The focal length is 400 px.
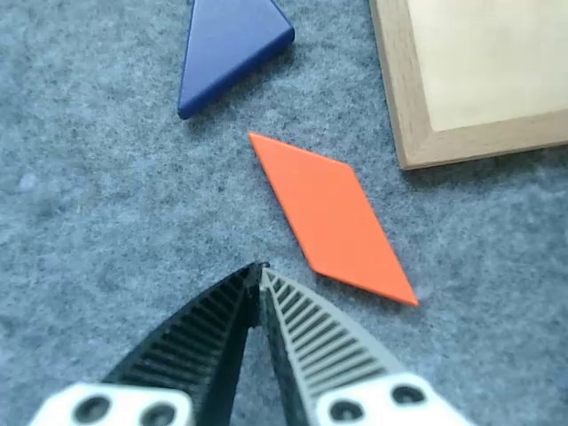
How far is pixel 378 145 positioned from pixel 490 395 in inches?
3.44

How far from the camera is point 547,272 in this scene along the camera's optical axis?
128 millimetres

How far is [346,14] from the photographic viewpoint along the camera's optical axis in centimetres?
13.5

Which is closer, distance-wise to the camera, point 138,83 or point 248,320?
point 248,320

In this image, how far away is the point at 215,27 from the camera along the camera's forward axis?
12.8 cm

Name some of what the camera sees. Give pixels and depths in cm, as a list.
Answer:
- orange parallelogram (334,216): 12.3 cm

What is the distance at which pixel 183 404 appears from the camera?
71 millimetres

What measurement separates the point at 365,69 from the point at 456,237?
6.3 centimetres

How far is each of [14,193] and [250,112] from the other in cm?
8.4

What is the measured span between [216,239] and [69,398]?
0.069 metres

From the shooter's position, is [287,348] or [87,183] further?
[87,183]

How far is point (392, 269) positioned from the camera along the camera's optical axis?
4.78 inches

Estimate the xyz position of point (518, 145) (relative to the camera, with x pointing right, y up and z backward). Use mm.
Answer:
(71, 21, -122)

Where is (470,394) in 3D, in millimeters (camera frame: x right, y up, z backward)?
(59, -57, -128)

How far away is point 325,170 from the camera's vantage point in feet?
0.404

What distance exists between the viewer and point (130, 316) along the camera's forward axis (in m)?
0.134

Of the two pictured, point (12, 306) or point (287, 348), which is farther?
point (12, 306)

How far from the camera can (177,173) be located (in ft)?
0.441
